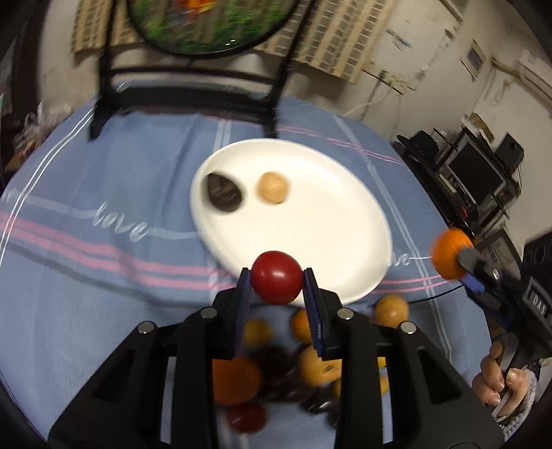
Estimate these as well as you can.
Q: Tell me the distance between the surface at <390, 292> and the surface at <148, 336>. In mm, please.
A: 271 millimetres
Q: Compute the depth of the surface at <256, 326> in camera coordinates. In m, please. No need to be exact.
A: 0.16 metres
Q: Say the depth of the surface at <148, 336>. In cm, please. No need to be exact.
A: 6 centimetres
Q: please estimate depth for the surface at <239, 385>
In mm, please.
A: 108 millimetres
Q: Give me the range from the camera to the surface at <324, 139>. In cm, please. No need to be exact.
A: 43 centimetres
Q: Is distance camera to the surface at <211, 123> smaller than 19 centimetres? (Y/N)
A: N
